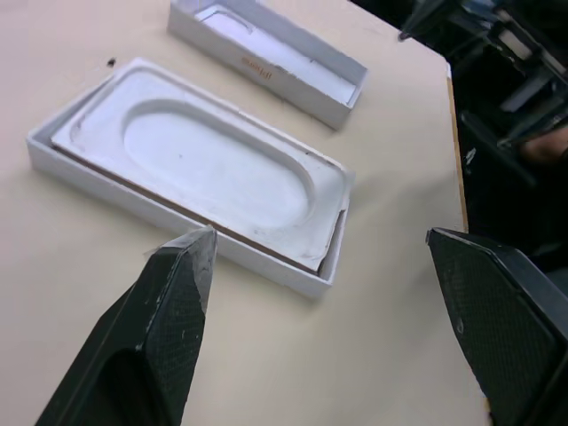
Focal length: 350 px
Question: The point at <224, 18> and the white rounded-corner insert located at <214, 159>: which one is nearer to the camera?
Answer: white rounded-corner insert located at <214, 159>

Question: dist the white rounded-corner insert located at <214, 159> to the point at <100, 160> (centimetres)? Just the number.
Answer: 6.0

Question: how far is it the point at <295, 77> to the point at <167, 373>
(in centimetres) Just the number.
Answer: 25.6

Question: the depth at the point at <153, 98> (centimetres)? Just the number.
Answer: 19.9

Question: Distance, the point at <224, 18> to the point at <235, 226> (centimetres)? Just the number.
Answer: 26.4

